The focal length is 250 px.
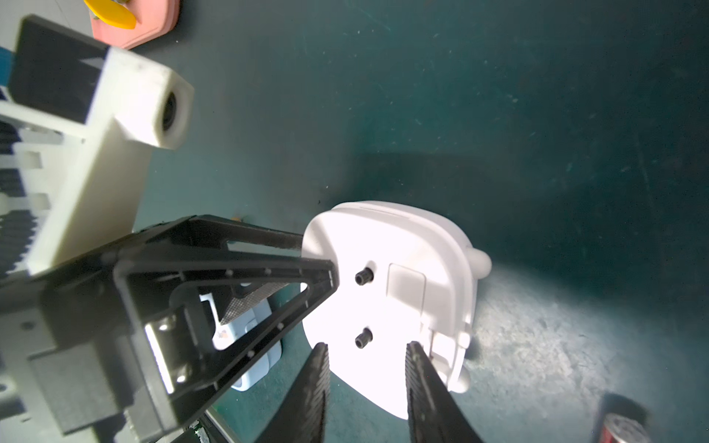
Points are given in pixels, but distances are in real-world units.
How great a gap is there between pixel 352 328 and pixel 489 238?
0.265 feet

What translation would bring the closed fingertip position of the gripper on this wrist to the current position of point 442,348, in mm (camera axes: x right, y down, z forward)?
(35, 1, 9)

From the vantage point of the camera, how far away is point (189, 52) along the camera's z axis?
27.3 centimetres

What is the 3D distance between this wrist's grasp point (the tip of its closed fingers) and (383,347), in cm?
3.0

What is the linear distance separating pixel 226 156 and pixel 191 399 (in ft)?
0.70

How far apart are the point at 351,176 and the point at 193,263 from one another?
100 mm

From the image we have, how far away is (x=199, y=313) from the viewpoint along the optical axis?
10.2cm

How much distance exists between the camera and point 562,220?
103 mm

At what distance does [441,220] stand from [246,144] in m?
0.19

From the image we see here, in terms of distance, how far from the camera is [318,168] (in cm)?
18.1

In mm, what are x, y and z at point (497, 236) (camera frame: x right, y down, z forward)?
(66, 8, 118)

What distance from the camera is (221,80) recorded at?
242 millimetres

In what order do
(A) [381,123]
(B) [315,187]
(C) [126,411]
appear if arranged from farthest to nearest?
1. (B) [315,187]
2. (A) [381,123]
3. (C) [126,411]

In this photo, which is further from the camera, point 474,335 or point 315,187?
point 315,187

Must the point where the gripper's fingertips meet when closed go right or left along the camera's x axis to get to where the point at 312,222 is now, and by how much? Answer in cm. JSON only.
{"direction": "left", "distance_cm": 2.6}

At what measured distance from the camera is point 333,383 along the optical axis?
0.21m

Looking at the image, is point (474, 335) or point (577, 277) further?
point (474, 335)

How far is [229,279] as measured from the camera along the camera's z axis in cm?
10.6

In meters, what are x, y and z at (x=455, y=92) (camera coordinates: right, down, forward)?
(0.047, -0.057, 0.121)

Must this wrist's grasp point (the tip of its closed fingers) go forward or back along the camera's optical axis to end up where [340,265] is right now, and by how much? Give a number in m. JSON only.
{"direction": "forward", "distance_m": 0.033}

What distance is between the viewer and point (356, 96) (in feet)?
0.51

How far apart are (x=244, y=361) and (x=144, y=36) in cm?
39.1

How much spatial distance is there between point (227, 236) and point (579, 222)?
0.17 meters

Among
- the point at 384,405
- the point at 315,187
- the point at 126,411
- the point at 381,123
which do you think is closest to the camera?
the point at 126,411

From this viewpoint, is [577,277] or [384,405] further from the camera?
[384,405]

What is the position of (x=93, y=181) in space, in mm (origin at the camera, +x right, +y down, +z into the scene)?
(-104, -13, 97)

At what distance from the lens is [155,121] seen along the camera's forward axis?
3.98 inches
